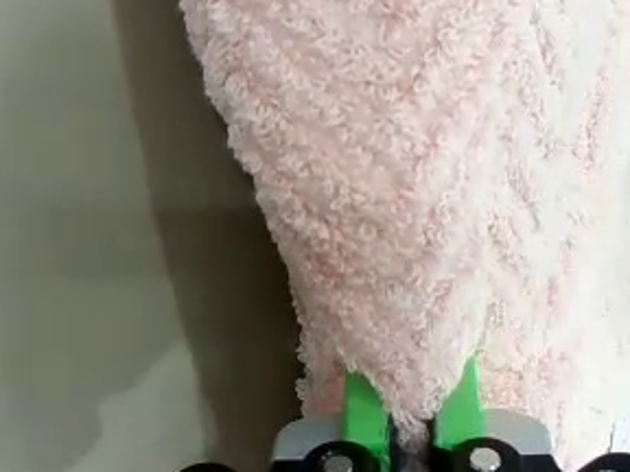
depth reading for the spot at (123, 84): 131mm.
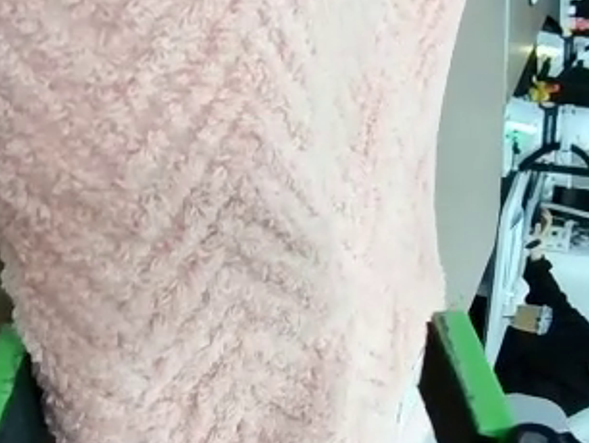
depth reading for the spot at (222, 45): 112mm.
